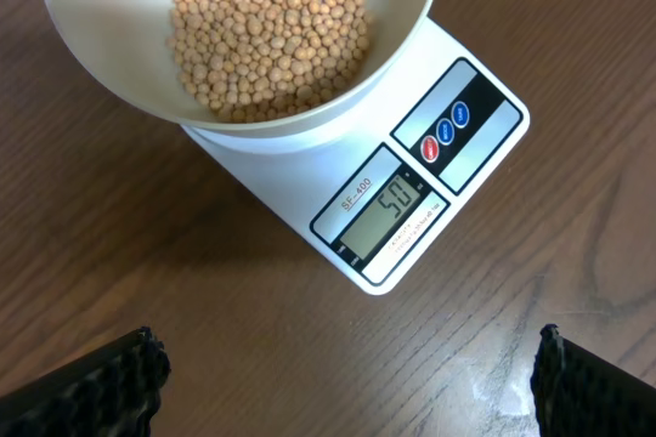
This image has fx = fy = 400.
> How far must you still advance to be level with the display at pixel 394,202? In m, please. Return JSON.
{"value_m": 0.148}
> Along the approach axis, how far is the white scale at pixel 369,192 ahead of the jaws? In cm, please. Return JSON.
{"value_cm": 14.9}
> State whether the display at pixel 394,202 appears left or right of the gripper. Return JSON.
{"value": "right"}
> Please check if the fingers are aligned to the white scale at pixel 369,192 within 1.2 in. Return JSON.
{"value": true}
